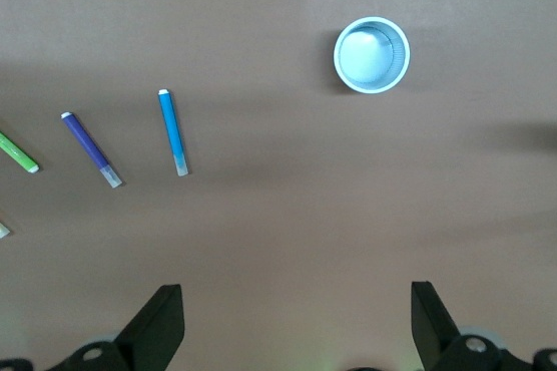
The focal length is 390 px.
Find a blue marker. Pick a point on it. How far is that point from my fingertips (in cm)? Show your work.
Where the fingertips would meet: pixel (297, 289), depth ≈ 16.4 cm
Blue marker: pixel (172, 131), depth ≈ 57.9 cm
Ahead = object depth − fingertip depth = 57.9 − 16.4 = 41.5 cm
Right of the fingertips ≈ -21.4 cm
Down from the fingertips ≈ -8.4 cm
Distance = √(ahead² + right² + down²) = √(41.5² + (-21.4)² + (-8.4)²) = 47.4 cm
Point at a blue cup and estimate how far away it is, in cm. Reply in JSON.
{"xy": [371, 55], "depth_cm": 55.1}
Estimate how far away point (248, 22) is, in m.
0.548
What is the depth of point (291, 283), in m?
0.654
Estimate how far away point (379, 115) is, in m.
0.579
